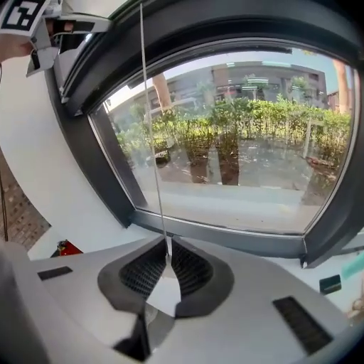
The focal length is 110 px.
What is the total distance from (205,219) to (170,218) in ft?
0.54

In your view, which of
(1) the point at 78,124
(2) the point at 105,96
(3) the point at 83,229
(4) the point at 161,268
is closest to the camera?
(4) the point at 161,268

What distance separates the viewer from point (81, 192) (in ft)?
1.14

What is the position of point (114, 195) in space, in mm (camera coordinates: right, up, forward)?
(-339, -66, 474)

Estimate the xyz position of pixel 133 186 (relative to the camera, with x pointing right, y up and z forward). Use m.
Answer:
(-0.253, -0.020, 0.525)

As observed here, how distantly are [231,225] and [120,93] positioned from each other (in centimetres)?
63.7

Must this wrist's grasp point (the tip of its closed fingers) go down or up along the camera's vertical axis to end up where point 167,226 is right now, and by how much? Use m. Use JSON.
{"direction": "down", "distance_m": 0.149}

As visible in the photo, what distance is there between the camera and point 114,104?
29.9cm

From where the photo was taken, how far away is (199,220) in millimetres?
455

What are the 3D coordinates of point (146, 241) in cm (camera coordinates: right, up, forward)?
(-3.3, -5.7, 8.9)

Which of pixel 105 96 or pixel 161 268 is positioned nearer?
pixel 161 268

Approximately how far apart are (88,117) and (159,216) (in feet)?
1.82

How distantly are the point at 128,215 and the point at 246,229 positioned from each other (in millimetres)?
594

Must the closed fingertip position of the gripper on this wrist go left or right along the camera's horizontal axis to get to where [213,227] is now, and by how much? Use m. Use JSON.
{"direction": "right", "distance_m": 0.151}

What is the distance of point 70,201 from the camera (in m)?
0.30

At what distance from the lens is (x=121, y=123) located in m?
0.36

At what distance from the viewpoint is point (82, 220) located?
0.34m

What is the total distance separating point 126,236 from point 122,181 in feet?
1.01

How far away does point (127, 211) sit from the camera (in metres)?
0.55

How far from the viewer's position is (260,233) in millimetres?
362

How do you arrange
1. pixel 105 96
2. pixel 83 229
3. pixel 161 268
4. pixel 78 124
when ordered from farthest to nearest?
pixel 83 229 > pixel 78 124 > pixel 105 96 > pixel 161 268

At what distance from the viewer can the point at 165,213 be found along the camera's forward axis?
1.671ft

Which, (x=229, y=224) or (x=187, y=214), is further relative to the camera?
(x=187, y=214)

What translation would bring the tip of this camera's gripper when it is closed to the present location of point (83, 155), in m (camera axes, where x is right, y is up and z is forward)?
(-0.382, 0.163, 0.222)

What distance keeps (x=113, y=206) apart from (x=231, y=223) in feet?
1.83

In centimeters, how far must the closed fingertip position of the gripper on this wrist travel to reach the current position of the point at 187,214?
39.2
